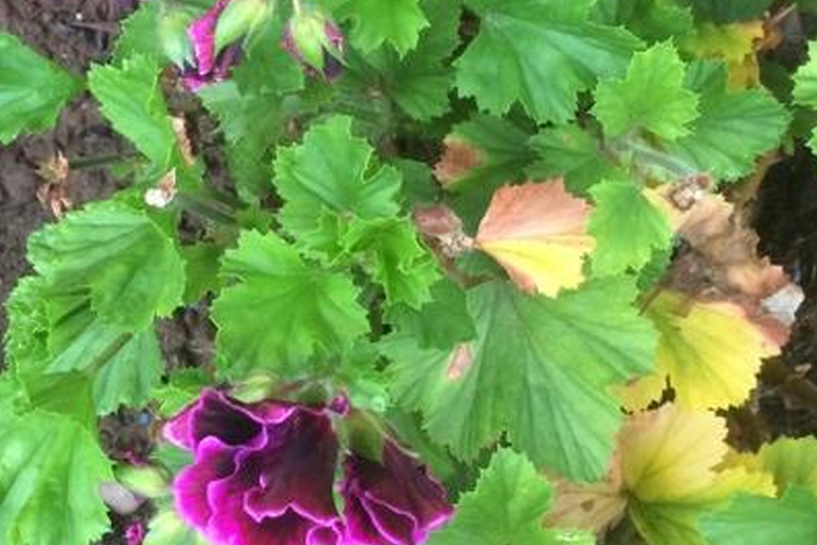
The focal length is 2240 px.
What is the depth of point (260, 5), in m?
0.76
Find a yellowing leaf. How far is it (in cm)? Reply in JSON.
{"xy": [702, 354], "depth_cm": 83.6}
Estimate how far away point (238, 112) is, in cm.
84.0
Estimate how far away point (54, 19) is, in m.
1.05
